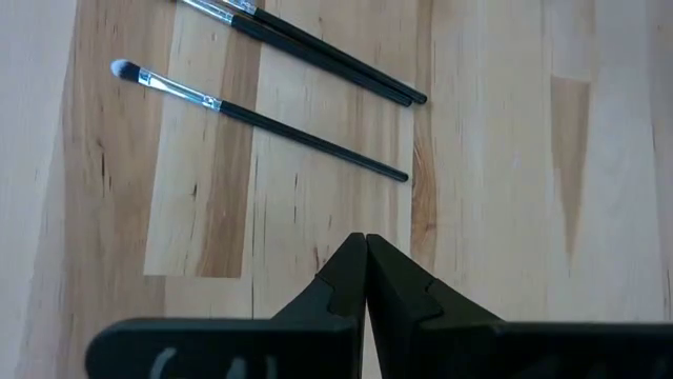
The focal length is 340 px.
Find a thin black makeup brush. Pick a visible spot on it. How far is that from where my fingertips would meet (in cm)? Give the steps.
Where the fingertips would meet: pixel (370, 252), depth ≈ 11.0 cm
Thin black makeup brush: pixel (127, 70), depth ≈ 16.2 cm
Forward = object depth − fingertip depth = 16.2 − 11.0 = 5.2 cm
Right of the fingertips ≈ -11.1 cm
Down from the fingertips ≈ -7.8 cm
Distance = √(forward² + right² + down²) = √(5.2² + (-11.1)² + (-7.8)²) = 14.5 cm
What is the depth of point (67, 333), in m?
0.146
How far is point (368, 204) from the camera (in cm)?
18.2
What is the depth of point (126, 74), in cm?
16.1
